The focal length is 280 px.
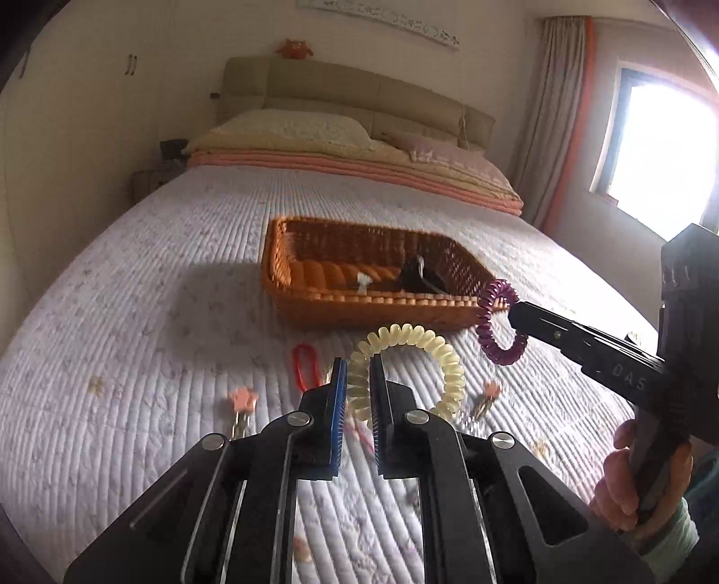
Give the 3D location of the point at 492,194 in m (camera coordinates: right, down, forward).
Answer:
(0.724, -0.559, 1.311)

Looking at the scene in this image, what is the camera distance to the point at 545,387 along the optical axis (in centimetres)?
27.0

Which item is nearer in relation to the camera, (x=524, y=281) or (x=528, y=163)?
(x=524, y=281)

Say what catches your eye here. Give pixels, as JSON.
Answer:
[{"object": "orange wicker basket", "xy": [288, 252]}, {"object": "cream spiral hair tie", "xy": [450, 360]}]

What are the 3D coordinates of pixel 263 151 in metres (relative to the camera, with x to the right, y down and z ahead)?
(-0.385, -0.585, 0.949)

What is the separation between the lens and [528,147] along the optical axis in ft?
5.710

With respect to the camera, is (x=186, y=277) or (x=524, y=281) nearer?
(x=186, y=277)

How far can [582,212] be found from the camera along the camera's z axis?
141.6 centimetres

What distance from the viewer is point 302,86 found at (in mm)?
1241

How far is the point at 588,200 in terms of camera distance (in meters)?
1.356

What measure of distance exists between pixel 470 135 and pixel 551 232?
938mm

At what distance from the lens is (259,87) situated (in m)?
1.185

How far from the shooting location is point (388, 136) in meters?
1.357

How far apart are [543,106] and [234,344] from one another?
260.4 cm

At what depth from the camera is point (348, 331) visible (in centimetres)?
28.7

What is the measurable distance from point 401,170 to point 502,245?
62.3 centimetres

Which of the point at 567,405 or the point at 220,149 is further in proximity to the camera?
the point at 220,149

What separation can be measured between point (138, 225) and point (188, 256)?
7.86 inches
